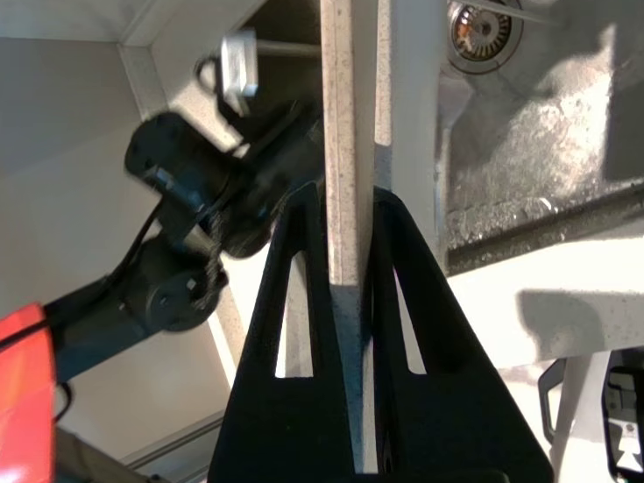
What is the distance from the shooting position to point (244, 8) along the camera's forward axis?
0.754 metres

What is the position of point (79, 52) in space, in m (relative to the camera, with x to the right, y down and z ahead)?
(-0.405, -0.315, 0.903)

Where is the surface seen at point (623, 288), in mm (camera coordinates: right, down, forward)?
(246, 38, 477)

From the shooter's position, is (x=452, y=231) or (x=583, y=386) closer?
(x=452, y=231)

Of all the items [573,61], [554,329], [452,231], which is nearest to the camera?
[554,329]

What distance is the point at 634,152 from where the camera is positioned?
643mm

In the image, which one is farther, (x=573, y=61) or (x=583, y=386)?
(x=583, y=386)

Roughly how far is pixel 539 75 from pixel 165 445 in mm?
699

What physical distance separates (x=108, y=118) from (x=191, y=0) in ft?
0.770

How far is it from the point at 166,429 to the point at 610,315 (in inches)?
23.50

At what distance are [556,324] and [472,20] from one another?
1.403ft

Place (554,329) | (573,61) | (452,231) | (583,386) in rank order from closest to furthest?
1. (554,329)
2. (573,61)
3. (452,231)
4. (583,386)

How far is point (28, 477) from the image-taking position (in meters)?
0.367

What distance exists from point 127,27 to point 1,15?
0.198 metres

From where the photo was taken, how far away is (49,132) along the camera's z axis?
823 millimetres

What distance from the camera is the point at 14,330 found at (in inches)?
16.05

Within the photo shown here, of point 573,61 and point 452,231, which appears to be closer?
point 573,61

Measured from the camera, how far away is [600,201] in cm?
67.7

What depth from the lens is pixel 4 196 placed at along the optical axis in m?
0.747

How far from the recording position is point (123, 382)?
0.782 metres

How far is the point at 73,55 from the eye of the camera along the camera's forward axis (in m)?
0.893

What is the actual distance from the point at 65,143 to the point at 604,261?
2.427 feet

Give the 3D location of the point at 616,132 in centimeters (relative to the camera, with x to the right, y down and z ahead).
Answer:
(33.2, -12.4, 65.4)
